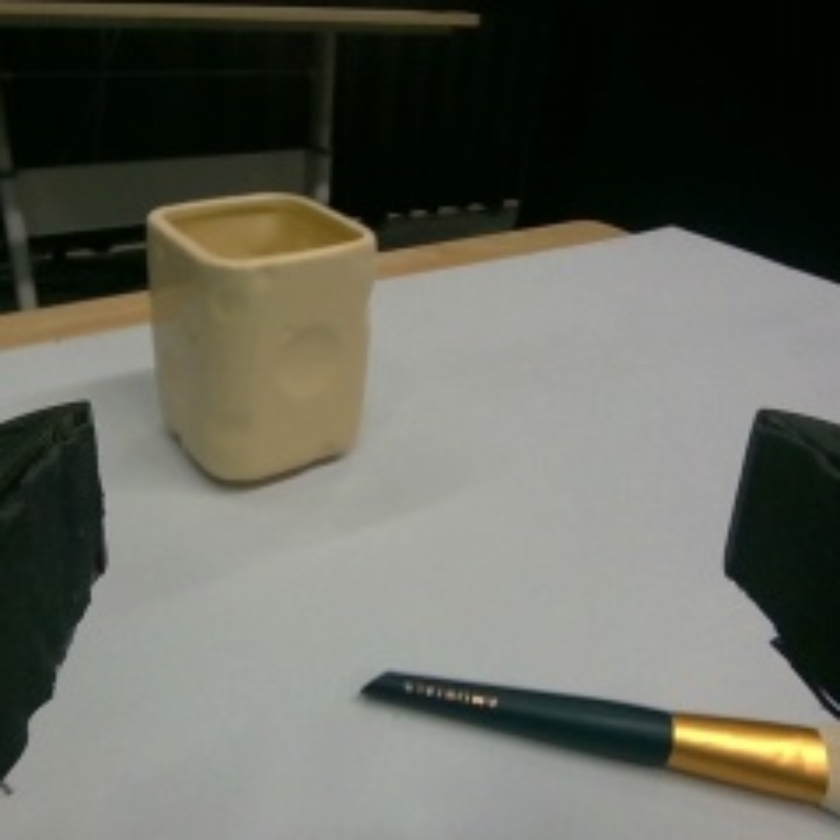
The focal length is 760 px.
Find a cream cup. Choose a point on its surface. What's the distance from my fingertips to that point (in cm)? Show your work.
Where the fingertips would meet: at (411, 471), depth ≈ 11.4 cm
Cream cup: at (260, 334), depth ≈ 30.8 cm
Ahead = object depth − fingertip depth = 30.8 − 11.4 = 19.4 cm
Right of the fingertips ≈ -4.4 cm
Down from the fingertips ≈ -4.3 cm
Total distance = √(ahead² + right² + down²) = √(19.4² + (-4.4)² + (-4.3)²) = 20.4 cm
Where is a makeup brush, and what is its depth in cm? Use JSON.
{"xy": [638, 740], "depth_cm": 23.8}
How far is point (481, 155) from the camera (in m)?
2.755
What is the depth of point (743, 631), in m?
0.300
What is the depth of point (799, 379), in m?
0.491
